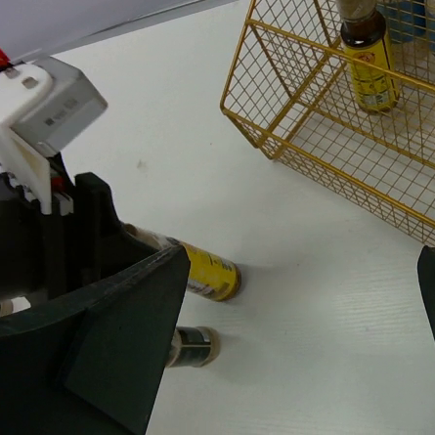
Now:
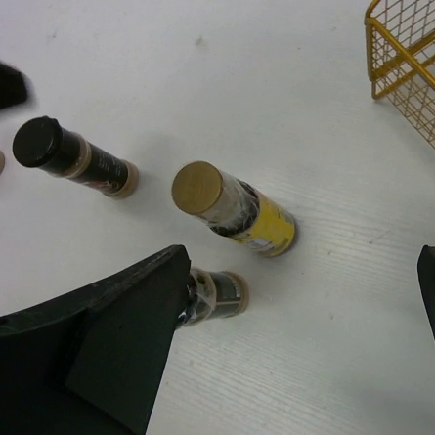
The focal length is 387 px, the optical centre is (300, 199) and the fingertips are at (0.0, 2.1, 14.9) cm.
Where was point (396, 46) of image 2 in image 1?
[256, 128]
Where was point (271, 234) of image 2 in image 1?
[204, 278]
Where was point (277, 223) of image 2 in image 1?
[209, 269]
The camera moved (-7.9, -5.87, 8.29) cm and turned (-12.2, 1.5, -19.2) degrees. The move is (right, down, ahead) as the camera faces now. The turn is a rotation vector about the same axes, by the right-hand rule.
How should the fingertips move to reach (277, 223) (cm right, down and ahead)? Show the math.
In image 1: (209, 269)
Lens distortion: small
Corrected for the turn = (209, 269) rotated by (12.2, -1.5, 19.2) degrees = (195, 152)
Disparity in x = 195 - 277 = -82 px
Pixels from centre = 195 - 300 = -105 px
Depth = (focal length · move right - pixels from centre · move ahead) / disparity = (387 · (-7.9) - (-105) · 8.29) / (-82) = (-3057.3 - (-870.45)) / (-82) = -2186.85 / (-82) = 26.7 cm
Right of the camera = (x - centre x) · depth / focal length = (277 - 300) · 26.7 / 387 = -1.6 cm
Down from the camera = (y - centre y) · depth / focal length = (223 - 199) · 26.7 / 387 = 1.7 cm
Offset = (right, down, depth) - fingertips = (-1.6, 1.7, 26.7) - (0.0, 2.1, 14.9) = (-1.6, -0.4, 11.8) cm
Is that point where the fingertips would close? no
